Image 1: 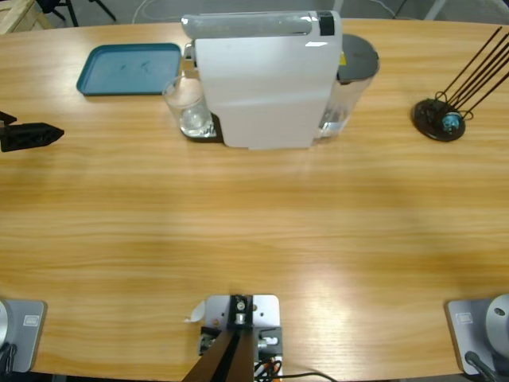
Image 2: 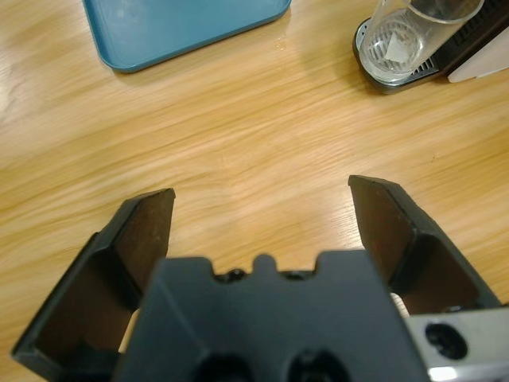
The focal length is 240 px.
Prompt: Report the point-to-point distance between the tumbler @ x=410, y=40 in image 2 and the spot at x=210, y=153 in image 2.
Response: Approximately 21.4 cm.

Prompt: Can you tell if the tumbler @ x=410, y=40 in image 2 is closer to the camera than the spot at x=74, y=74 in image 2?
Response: Yes.

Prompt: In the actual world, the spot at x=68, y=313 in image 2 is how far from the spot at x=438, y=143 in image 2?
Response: Approximately 34.5 cm.

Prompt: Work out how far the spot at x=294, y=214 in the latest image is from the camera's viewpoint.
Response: Approximately 26.6 cm.

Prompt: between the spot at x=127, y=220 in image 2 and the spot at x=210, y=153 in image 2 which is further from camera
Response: The spot at x=210, y=153 in image 2.

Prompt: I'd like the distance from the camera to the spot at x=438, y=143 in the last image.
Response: Approximately 27.0 cm.

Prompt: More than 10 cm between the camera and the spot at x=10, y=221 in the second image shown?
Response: Yes.

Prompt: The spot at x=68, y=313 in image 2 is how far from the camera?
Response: Approximately 6.0 cm.

